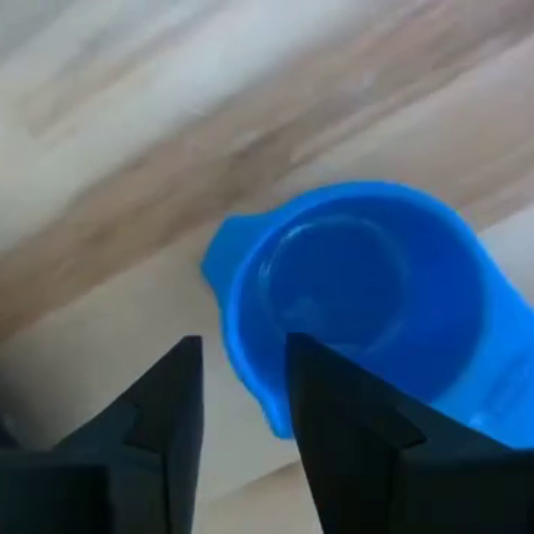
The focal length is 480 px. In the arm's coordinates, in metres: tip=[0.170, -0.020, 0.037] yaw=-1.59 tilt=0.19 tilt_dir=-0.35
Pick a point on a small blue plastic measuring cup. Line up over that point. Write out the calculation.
Small blue plastic measuring cup: at (371, 321)
Spot straight below the gripper: (213, 288)
Offset right in the image ≈ 0.053 m
Offset up in the image ≈ -0.008 m
Image right, in the arm's axes = (cos(yaw), sin(yaw)) = (cos(-1.59), sin(-1.59)) = (-0.019, -1.000)
Image up, in the arm's axes = (-sin(yaw), cos(yaw)) = (1.000, -0.019)
Move = offset right * image right + offset up * image up = 0.053 * (-0.019, -1.000) + (-0.008) * (1.000, -0.019) = (-0.009, -0.053) m
Target = tip + move = (0.170, -0.020) + (-0.009, -0.053) = (0.161, -0.073) m
Distance to move = sqrt((-0.009)^2 + (-0.053)^2) = 0.054 m
Lined up already (within 0.02 m)? 0.054 >= 0.02, so no
